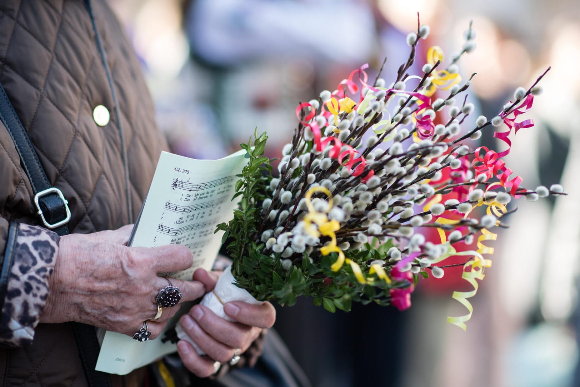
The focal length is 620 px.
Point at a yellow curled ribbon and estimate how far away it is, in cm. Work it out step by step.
Location: (472, 264)
Edge pixels: (463, 328), (490, 184)
Span in pixels = sqrt((490 - 463)^2 + (328 - 184)^2) = 147 px
Physical span: about 12.9 cm
Distance from the camera = focal length * physical span / span in pixels = 620 * 12.9 / 147 = 54.4 cm
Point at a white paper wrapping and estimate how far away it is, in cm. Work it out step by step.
Location: (215, 304)
Edge pixels: (183, 339), (235, 285)
Span in pixels = sqrt((235 - 183)^2 + (339 - 285)^2) = 75 px
Physical span: about 7.6 cm
Distance from the camera = focal length * physical span / span in pixels = 620 * 7.6 / 75 = 62.8 cm
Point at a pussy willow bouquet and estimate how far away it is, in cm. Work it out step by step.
Location: (374, 191)
Edge pixels: (203, 302), (540, 93)
Span in pixels = sqrt((540 - 203)^2 + (302 - 93)^2) = 397 px
Physical span: about 35.4 cm
Distance from the camera = focal length * physical span / span in pixels = 620 * 35.4 / 397 = 55.3 cm
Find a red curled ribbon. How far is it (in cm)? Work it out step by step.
Location: (336, 145)
Edge pixels: (296, 108), (369, 178)
Span in pixels = sqrt((369 - 296)^2 + (178 - 108)^2) = 101 px
Physical span: about 8.5 cm
Distance from the camera = focal length * physical span / span in pixels = 620 * 8.5 / 101 = 52.2 cm
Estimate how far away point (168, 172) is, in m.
0.560
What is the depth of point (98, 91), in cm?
67.8
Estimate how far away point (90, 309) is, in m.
0.564
